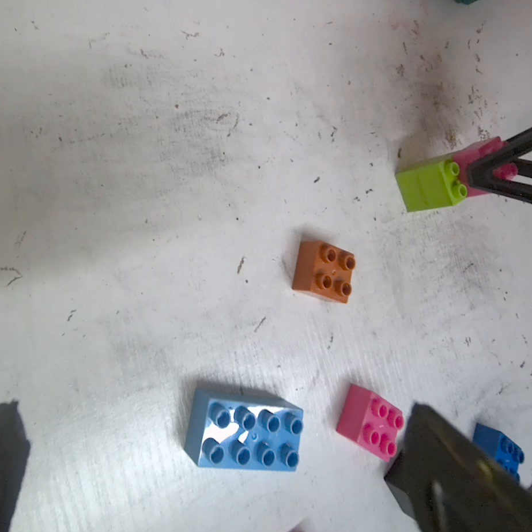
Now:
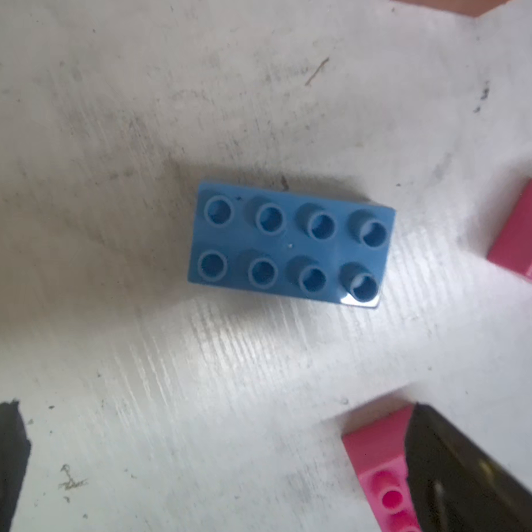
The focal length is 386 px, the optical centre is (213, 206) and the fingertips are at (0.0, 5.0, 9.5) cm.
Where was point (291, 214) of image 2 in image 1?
[258, 417]
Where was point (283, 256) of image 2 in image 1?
[253, 445]
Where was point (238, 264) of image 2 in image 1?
[232, 453]
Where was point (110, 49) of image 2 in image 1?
[150, 305]
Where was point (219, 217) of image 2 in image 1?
[222, 422]
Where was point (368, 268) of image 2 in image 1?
[293, 447]
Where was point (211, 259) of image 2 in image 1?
[217, 451]
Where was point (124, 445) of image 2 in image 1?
out of view
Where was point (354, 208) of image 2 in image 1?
[285, 411]
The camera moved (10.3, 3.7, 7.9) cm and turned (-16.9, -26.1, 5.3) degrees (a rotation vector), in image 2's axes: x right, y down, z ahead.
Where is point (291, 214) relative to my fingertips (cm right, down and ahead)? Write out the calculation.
Match in image 1: (258, 417)
Lens distortion: small
Without the rotation = (258, 417) rotated by (16.9, 26.1, -5.3) degrees = (461, 295)
Shift in x = 461 - 291 = 170 px
Pixels from centre = 461 - 213 = 248 px
Depth = (focal length × move right - pixels from centre × move ahead) / shift = (386 × 10.3 - 248 × 7.9) / 170 = (3975.8 - 1959.2) / 170 = 2016.6 / 170 = 11.9 cm
Right of the camera = (x - centre x) × depth / focal length = (291 - 213) × 11.9 / 386 = 2.4 cm
Down from the camera = (y - centre y) × depth / focal length = (214 - 206) × 11.9 / 386 = 0.2 cm
Offset = (right, down, depth) - fingertips = (2.4, 0.2, 11.9) - (0.0, 5.0, 9.5) = (2.4, -4.8, 2.4) cm
Would closing now pinch that exact spot? no
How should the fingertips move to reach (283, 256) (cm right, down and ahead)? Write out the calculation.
Match in image 1: (253, 445)
Lens distortion: small
Without the rotation = (253, 445) rotated by (16.9, 26.1, -5.3) degrees = (454, 320)
Shift in x = 454 - 283 = 171 px
Pixels from centre = 454 - 213 = 241 px
Depth = (focal length × move right - pixels from centre × move ahead) / shift = (386 × 10.3 - 241 × 7.9) / 171 = (3975.8 - 1903.9) / 171 = 2071.9 / 171 = 12.1 cm
Right of the camera = (x - centre x) × depth / focal length = (283 - 213) × 12.1 / 386 = 2.2 cm
Down from the camera = (y - centre y) × depth / focal length = (256 - 206) × 12.1 / 386 = 1.6 cm
Offset = (right, down, depth) - fingertips = (2.2, 1.6, 12.1) - (0.0, 5.0, 9.5) = (2.2, -3.4, 2.6) cm
Would closing now pinch that exact spot? no
